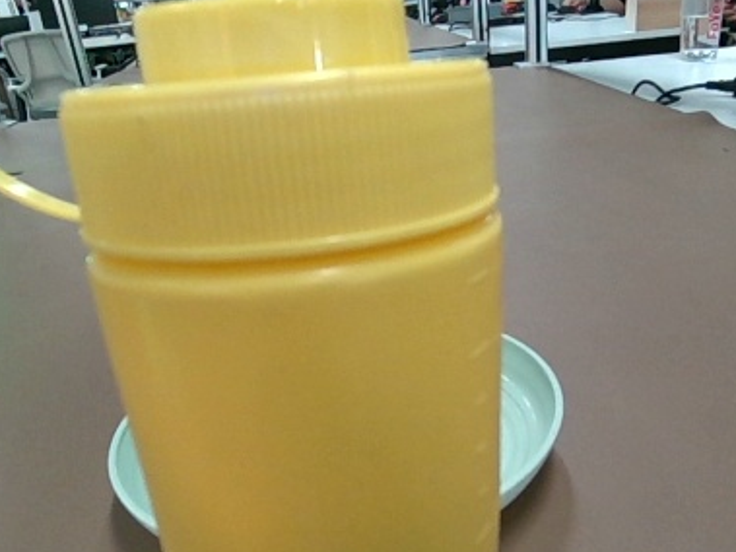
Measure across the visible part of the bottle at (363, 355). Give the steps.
Real size ≈ 4.6 cm
Edges: (115, 373), (499, 346)
Apparent size = √((499 - 115)² + (373 - 346)²) = 385 px
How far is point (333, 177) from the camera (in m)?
0.07
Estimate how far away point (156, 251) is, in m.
0.08
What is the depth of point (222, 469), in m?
0.09
